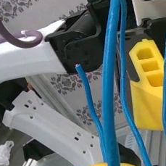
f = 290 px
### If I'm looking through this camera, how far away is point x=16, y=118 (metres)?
0.491 m

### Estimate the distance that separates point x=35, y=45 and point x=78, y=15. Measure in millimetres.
67 mm

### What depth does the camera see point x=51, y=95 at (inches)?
34.6 in

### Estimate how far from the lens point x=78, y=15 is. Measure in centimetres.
37.1 cm

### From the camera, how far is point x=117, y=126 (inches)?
34.5 in

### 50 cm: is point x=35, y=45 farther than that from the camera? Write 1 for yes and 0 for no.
0

